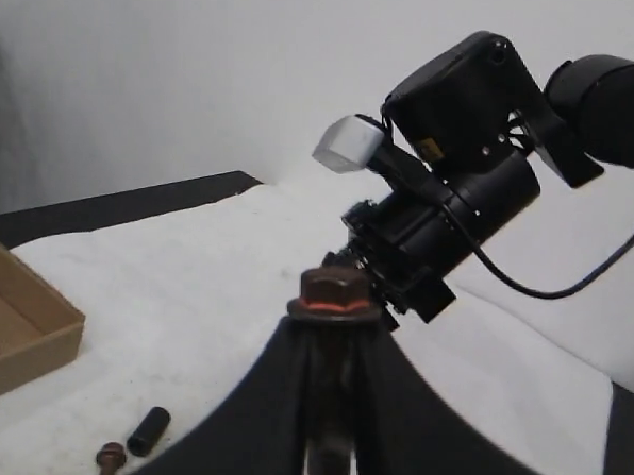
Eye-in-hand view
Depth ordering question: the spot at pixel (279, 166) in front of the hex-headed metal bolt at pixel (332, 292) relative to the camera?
no

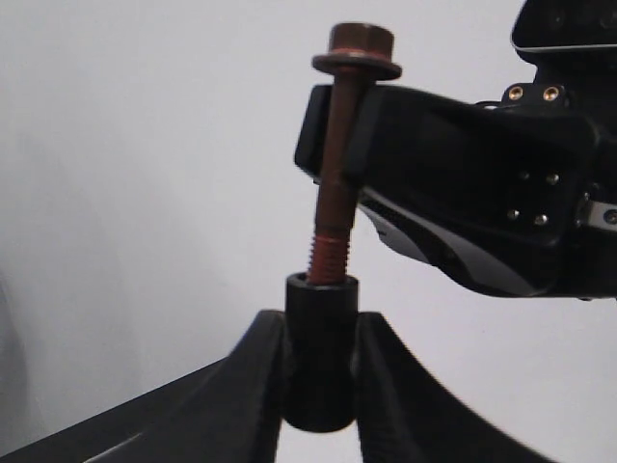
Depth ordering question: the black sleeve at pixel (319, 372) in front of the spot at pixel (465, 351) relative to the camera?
yes

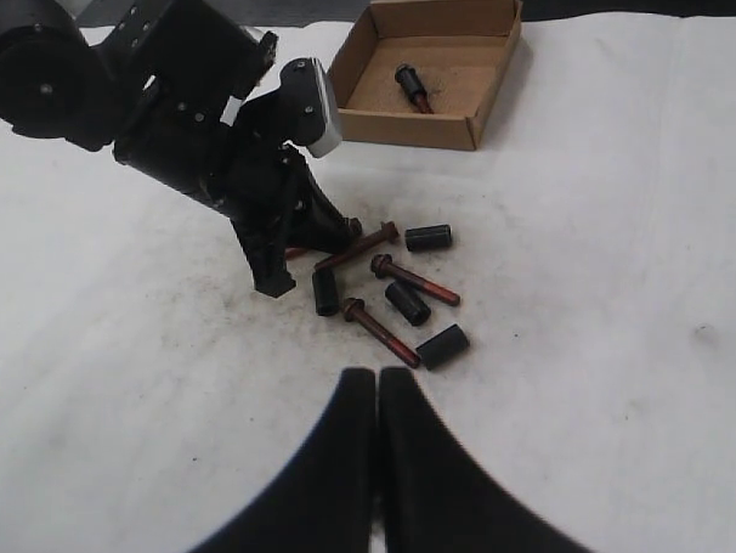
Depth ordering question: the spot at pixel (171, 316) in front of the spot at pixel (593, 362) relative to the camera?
no

